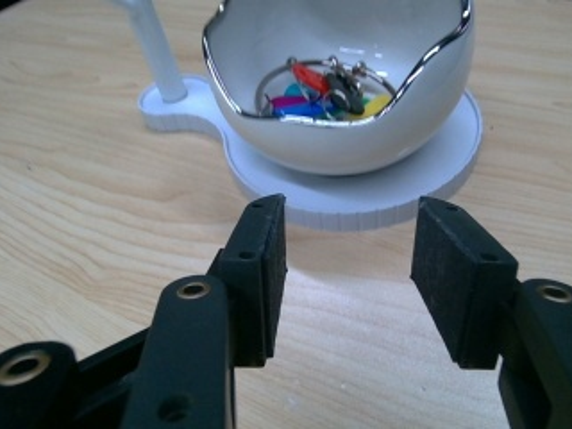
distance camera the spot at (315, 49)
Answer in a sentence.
I'd estimate 24.8 centimetres.

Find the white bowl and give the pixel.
(344, 99)

